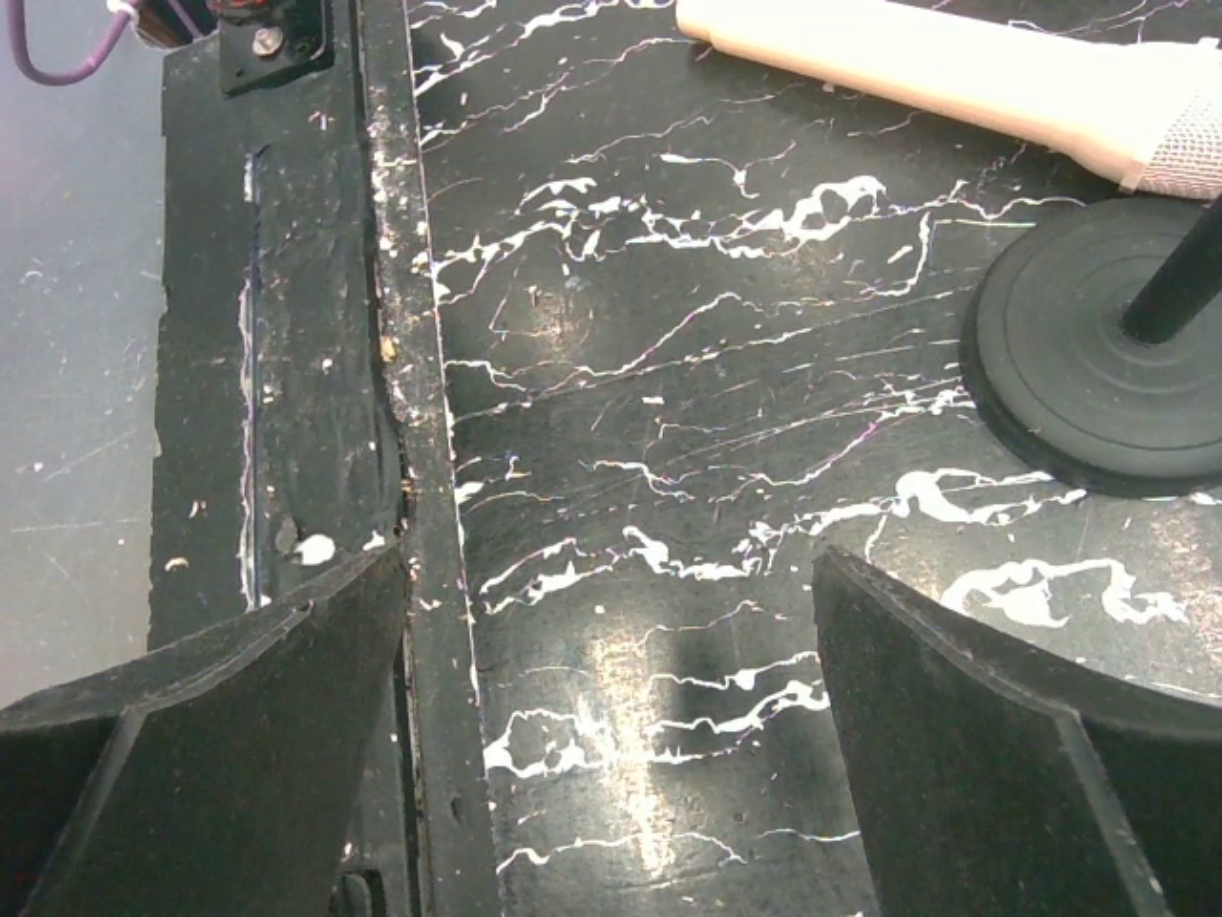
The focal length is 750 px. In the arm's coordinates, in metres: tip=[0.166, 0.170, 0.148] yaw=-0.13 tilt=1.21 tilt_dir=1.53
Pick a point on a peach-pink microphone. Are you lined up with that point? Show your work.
Peach-pink microphone: at (955, 77)
Going straight down, the gripper lands at: (695, 640)
Offset right in the picture ~ 0.112 m
Offset up in the picture ~ 0.203 m
Picture right, in the arm's axes = (cos(yaw), sin(yaw)) = (cos(-0.13), sin(-0.13)) = (0.992, -0.130)
Picture up, in the arm's axes = (-sin(yaw), cos(yaw)) = (0.130, 0.992)
Move = offset right * picture right + offset up * picture up = 0.112 * (0.992, -0.130) + 0.203 * (0.130, 0.992) = (0.137, 0.187) m
New position = tip + move = (0.166, 0.170) + (0.137, 0.187) = (0.303, 0.357) m
Length of the move = sqrt(0.137**2 + 0.187**2) = 0.232 m
Lined up (within 0.02 m)? 0.232 >= 0.02, so no
